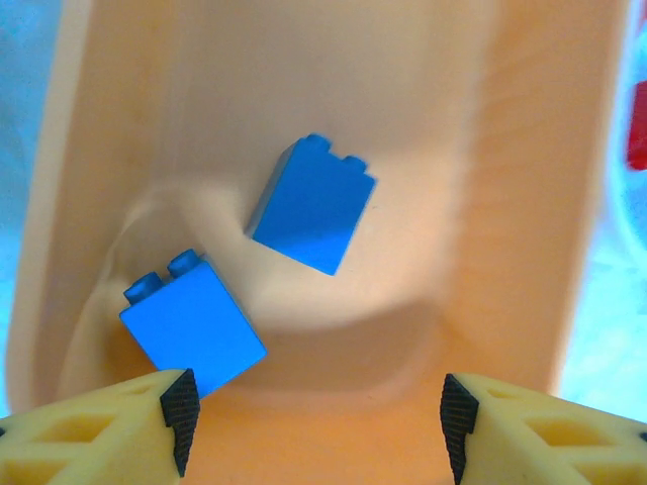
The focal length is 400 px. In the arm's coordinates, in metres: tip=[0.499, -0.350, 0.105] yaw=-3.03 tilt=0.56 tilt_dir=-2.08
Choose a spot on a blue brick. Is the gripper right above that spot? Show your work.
Blue brick: pixel (185, 318)
Going straight down, the gripper lands at: (257, 326)
Error right in the image ≈ -0.029 m
Error up in the image ≈ 0.010 m
Image right, in the arm's axes = (cos(yaw), sin(yaw)) = (cos(-3.03), sin(-3.03)) = (-0.994, -0.111)
Image up, in the arm's axes = (-sin(yaw), cos(yaw)) = (0.111, -0.994)
Move = error right × image right + error up × image up = -0.029 × (-0.994, -0.111) + 0.010 × (0.111, -0.994) = (0.030, -0.007) m
New position = tip + move = (0.499, -0.350) + (0.030, -0.007) = (0.529, -0.357) m
Length of the move = √(0.030² + (-0.007)²) = 0.031 m
Lined up (within 0.02 m)? 0.031 ≥ 0.02, so no
